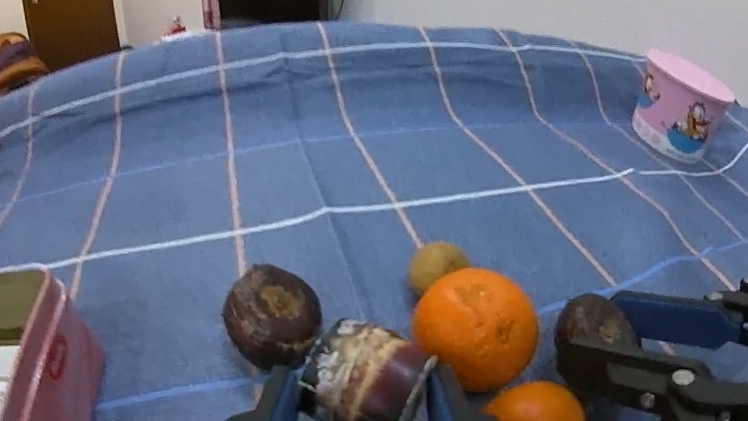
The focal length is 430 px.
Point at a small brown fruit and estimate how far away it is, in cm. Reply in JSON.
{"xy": [435, 262], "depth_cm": 17.5}
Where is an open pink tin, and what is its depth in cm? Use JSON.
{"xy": [22, 372], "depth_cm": 10.0}
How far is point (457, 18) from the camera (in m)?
1.15
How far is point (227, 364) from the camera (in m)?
0.16
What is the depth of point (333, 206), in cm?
23.5
